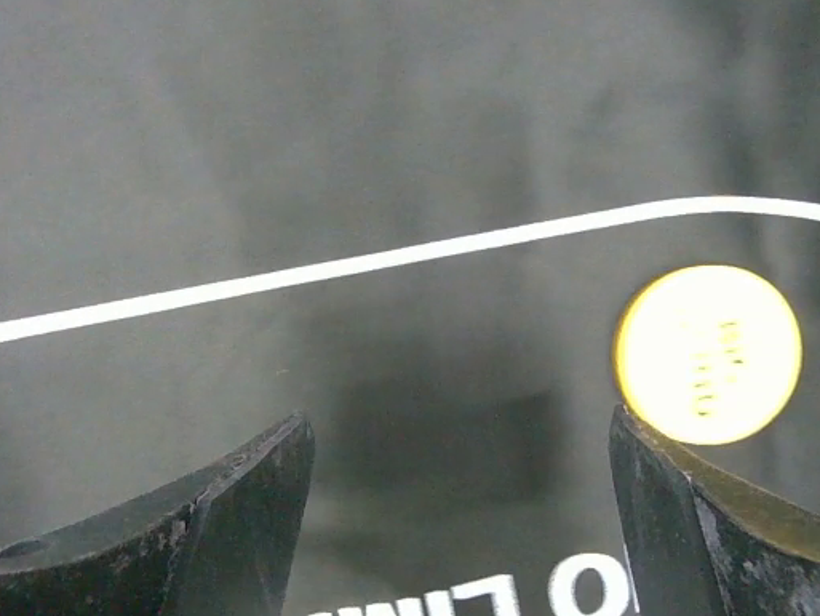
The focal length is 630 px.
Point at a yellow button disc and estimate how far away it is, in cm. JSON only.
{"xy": [708, 354], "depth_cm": 17.8}
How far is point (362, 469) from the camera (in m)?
0.174
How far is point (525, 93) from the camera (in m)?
0.170
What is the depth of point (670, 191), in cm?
17.6
